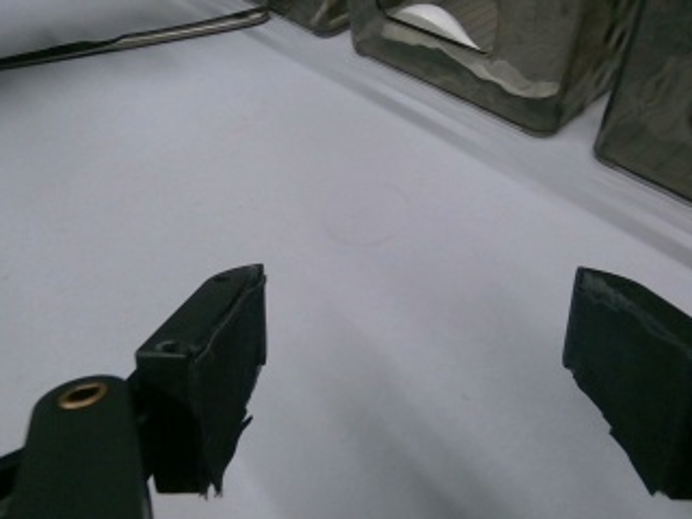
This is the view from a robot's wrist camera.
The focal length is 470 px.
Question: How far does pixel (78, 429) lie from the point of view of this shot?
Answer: Approximately 59 mm.

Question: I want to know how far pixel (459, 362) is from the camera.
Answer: Its depth is about 158 mm.

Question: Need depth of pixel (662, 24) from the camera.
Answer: That's 160 mm.

